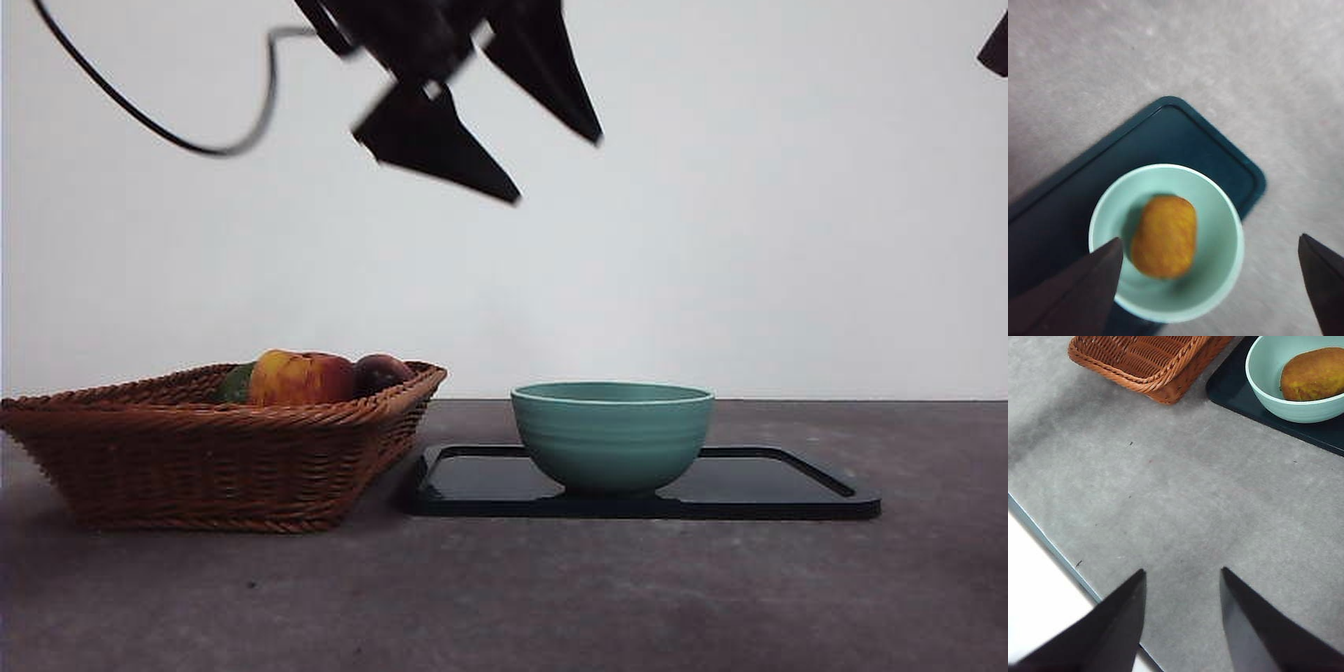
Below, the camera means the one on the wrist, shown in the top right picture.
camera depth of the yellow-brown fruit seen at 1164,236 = 26 cm
